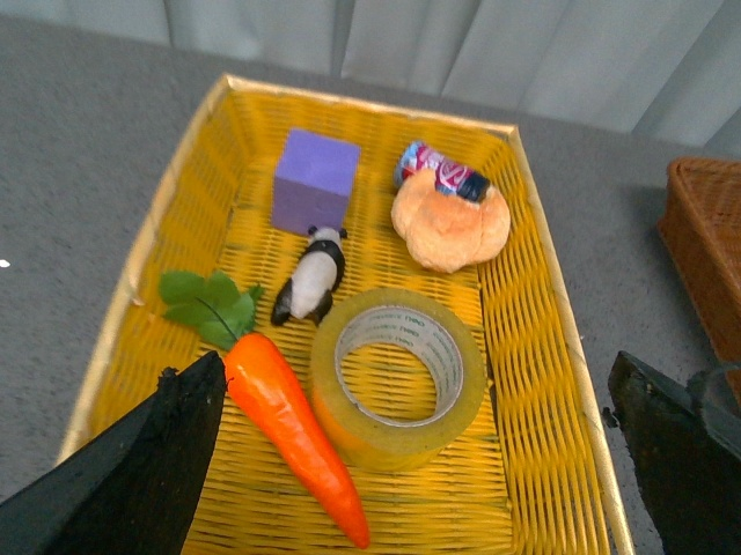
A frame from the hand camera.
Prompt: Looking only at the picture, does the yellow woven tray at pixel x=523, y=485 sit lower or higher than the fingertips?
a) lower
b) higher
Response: a) lower

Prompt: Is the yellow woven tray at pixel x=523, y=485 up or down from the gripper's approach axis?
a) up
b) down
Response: b) down

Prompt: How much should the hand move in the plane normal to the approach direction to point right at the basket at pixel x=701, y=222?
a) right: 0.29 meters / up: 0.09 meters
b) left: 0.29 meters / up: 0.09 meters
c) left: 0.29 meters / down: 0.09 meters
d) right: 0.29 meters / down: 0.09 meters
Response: d) right: 0.29 meters / down: 0.09 meters

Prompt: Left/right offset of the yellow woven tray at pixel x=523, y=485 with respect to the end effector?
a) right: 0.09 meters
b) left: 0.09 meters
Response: a) right: 0.09 meters

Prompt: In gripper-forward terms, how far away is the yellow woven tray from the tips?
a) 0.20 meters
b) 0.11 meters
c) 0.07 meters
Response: b) 0.11 meters

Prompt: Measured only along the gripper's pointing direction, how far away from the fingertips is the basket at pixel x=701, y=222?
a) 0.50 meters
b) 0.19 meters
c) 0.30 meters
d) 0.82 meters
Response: c) 0.30 meters

